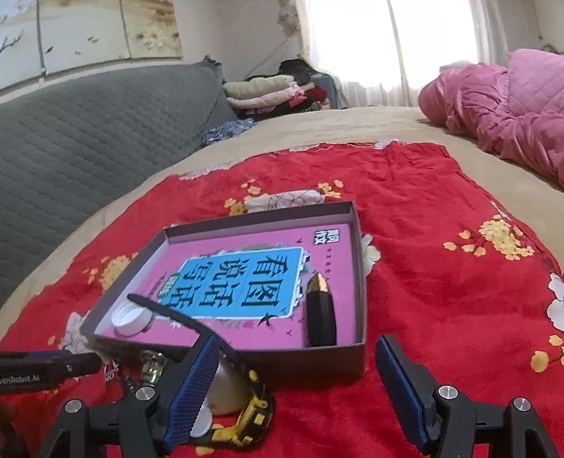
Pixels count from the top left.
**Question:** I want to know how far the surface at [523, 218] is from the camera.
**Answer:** 29.9 centimeters

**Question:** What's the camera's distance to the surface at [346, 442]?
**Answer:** 12.9 centimeters

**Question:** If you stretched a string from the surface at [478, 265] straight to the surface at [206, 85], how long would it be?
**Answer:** 185.6 centimeters

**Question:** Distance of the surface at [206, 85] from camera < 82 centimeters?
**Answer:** No

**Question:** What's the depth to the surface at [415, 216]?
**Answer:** 34.8 centimeters

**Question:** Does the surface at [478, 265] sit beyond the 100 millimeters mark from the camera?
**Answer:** Yes

